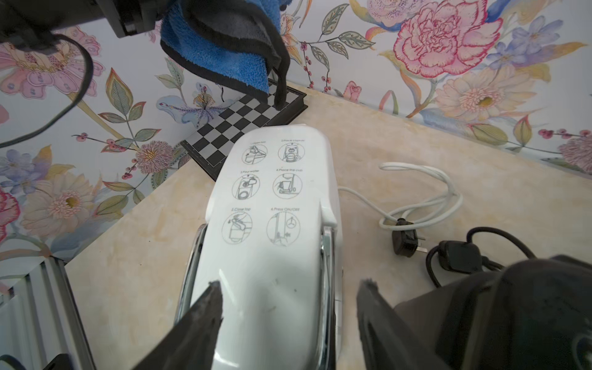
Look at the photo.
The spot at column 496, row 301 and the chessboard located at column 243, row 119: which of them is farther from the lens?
the chessboard located at column 243, row 119
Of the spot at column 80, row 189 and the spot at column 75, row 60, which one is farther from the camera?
the spot at column 80, row 189
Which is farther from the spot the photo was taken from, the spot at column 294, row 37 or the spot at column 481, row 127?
the spot at column 294, row 37
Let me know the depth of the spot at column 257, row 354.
10.5 centimetres
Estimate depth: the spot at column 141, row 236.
43.9 centimetres
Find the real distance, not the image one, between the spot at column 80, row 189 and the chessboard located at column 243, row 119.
38.5 centimetres
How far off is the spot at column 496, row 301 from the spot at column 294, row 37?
63.7 centimetres
